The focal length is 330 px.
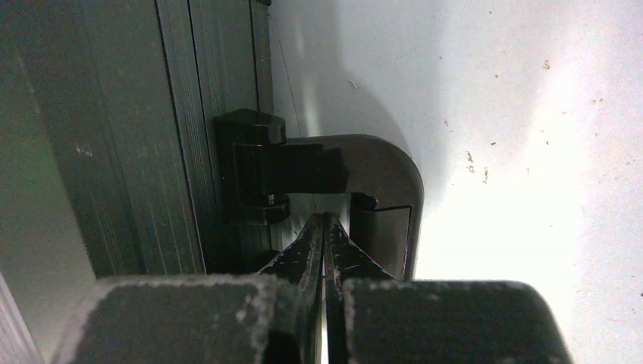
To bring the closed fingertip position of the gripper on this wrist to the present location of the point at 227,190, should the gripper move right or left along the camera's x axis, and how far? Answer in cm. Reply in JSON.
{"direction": "left", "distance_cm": 3.1}

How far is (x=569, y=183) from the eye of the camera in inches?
4.21

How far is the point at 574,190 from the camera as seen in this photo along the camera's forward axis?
10.7 cm

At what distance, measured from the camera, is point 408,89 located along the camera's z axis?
0.382 feet

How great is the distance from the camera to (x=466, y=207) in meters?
0.123

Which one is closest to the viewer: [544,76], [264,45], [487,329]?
[487,329]

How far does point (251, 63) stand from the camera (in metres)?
0.115

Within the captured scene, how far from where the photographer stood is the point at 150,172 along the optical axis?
79mm

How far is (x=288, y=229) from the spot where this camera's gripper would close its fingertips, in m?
0.017

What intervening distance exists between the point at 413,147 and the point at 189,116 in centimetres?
7.9

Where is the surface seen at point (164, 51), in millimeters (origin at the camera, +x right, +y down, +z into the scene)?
(-39, -33, 80)

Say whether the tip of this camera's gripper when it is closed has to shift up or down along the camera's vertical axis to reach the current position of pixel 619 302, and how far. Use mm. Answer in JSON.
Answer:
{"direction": "down", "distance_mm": 25}

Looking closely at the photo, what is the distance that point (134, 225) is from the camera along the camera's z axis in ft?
0.250

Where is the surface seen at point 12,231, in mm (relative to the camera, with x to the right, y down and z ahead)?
(-63, 10, 65)

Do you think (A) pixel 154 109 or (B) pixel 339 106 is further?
(B) pixel 339 106

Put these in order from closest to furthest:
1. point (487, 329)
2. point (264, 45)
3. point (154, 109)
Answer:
1. point (487, 329)
2. point (154, 109)
3. point (264, 45)

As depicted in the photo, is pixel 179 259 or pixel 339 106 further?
pixel 339 106

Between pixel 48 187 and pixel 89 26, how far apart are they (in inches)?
1.28

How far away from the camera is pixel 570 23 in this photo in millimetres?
93

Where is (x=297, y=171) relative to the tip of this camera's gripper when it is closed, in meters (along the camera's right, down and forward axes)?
(-0.008, -0.021, -0.042)

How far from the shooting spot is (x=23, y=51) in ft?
0.182

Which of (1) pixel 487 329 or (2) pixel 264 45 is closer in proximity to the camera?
(1) pixel 487 329

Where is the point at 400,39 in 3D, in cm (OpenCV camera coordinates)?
(2.6, -4.9, 11.2)

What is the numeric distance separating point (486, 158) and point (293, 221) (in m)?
0.084

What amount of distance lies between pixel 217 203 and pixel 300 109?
5.4 centimetres

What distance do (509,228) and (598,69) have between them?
57 millimetres

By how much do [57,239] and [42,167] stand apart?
0.015 metres
